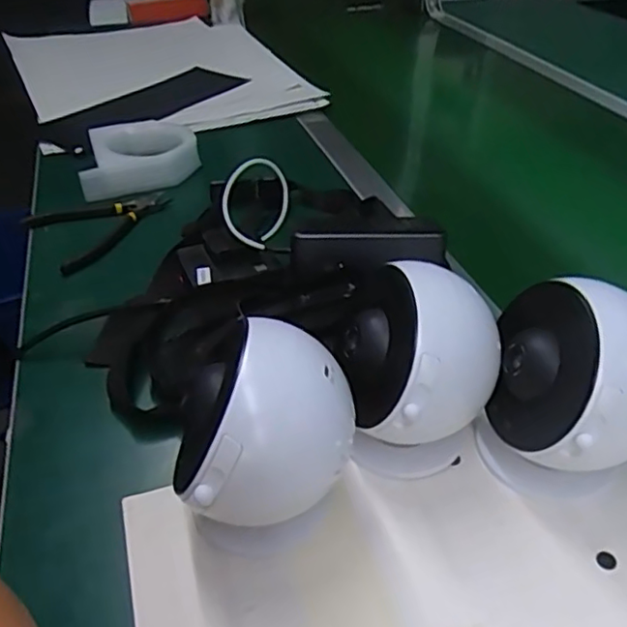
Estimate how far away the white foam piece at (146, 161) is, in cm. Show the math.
Edge pixels: (78, 173), (198, 153)
Real size ≈ 14.1 cm
Size in the image = sqrt((198 - 78)^2 + (173 - 153)^2) = 122 px
Focal length ≈ 620 px
Distance from the camera = focal length * real size / size in the image = 620 * 14.1 / 122 = 71.7 cm
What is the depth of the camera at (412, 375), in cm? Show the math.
Edge pixels: (408, 260), (408, 479)
Real size ≈ 13.3 cm
Size in the image = 479 - 260 = 219 px
Distance from the camera = focal length * real size / size in the image = 620 * 13.3 / 219 = 37.7 cm
